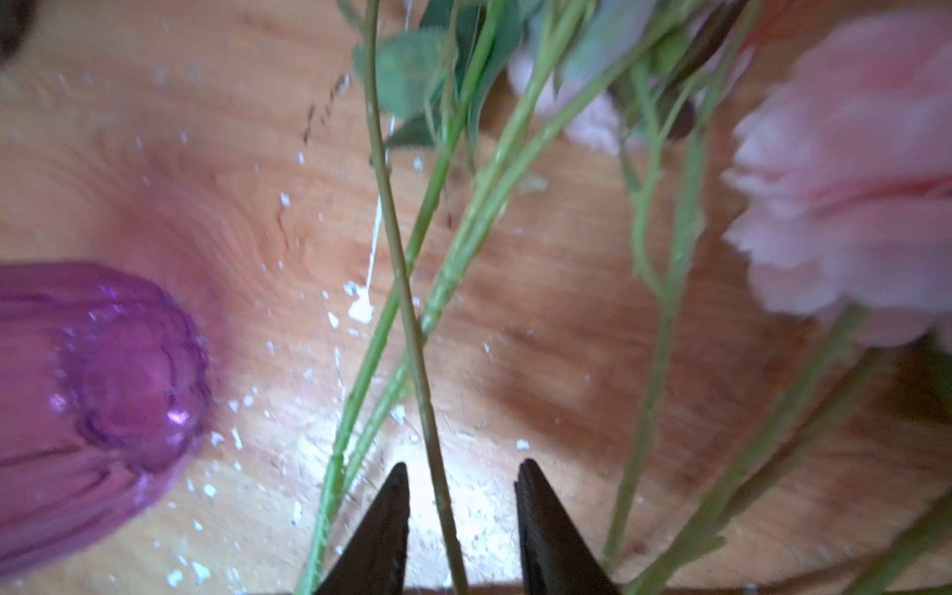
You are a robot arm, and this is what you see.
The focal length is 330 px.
- With sorted(objs, key=lambda o: o.x), would the pink bloom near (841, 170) appear before or after a detection at the image's centre column?
- After.
- Taking the gripper as zero, is the pink bloom's sideways error toward the camera's right or left?
- Right.
